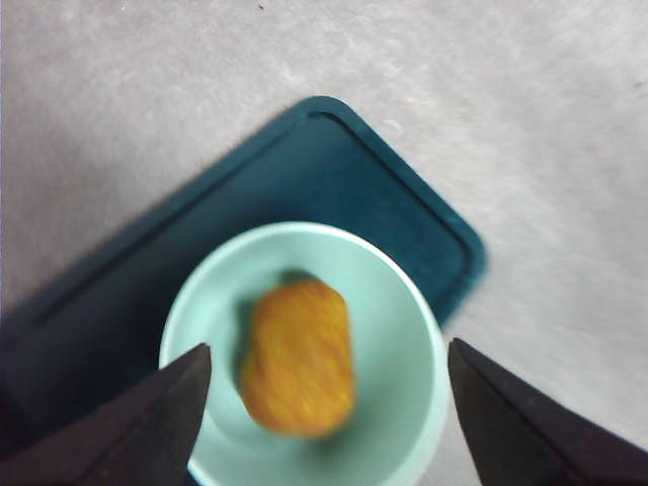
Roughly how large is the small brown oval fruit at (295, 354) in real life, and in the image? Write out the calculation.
True span ≈ 6.9 cm
Edge pixels: (293, 283), (299, 435)
Span in the image = √((299 - 293)² + (435 - 283)²) = 152 px
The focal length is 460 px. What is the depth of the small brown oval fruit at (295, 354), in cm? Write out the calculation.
Depth = focal length × true span / span in the image = 460 × 6.9 / 152 = 20.9 cm
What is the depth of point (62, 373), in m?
0.22
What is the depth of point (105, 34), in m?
0.29
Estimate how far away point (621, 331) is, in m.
0.31
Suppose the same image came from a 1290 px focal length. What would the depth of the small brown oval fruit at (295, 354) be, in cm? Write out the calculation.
Depth = focal length × true span / span in the image = 1290 × 6.9 / 152 = 58.6 cm
